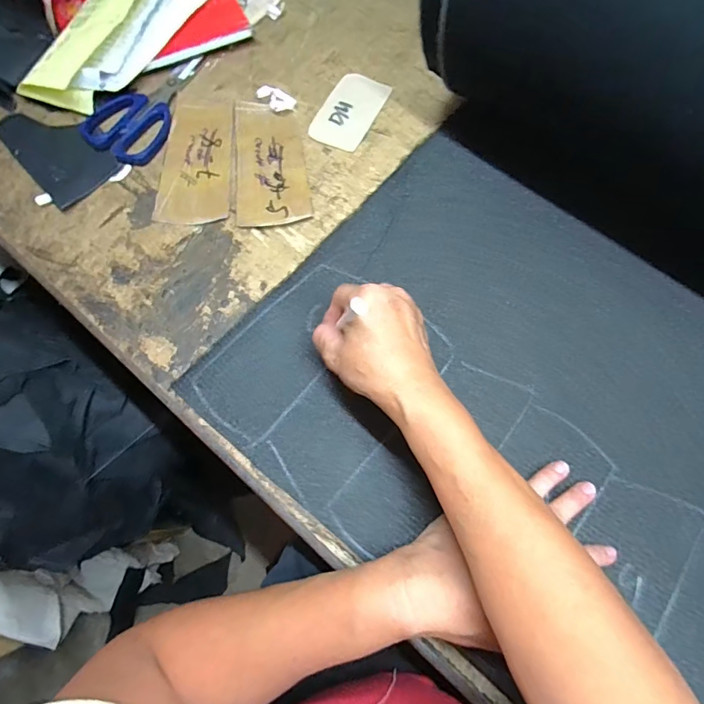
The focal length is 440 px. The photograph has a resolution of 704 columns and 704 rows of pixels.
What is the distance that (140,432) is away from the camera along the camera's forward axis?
1.936ft

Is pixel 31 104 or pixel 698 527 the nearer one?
pixel 698 527

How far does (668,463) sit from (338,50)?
529 mm

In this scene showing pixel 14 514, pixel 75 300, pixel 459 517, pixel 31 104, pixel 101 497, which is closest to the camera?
pixel 459 517

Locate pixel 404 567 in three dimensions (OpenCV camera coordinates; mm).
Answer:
(34, 138, 282)

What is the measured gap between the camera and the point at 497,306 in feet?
1.27

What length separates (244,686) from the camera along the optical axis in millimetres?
277

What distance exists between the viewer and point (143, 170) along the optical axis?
44.6 cm

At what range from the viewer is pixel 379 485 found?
1.104 ft

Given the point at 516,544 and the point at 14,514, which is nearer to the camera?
the point at 516,544

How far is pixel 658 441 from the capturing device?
13.57 inches

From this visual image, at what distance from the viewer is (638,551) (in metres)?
0.32

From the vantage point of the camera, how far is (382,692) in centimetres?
32.1

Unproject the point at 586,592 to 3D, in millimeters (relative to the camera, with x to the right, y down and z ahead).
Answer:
(112, 115, 211)

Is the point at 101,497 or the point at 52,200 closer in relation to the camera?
the point at 52,200

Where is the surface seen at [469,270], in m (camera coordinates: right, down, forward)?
(0.107, -0.075, 0.402)

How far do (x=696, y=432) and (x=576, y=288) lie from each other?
146mm

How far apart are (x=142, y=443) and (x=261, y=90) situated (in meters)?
0.46

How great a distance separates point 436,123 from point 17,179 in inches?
16.95

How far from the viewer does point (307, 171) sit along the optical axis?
1.451ft

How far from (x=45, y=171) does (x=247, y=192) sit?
208 mm

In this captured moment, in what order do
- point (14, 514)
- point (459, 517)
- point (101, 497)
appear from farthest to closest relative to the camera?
point (101, 497) → point (14, 514) → point (459, 517)

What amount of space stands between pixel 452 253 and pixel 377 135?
158 millimetres
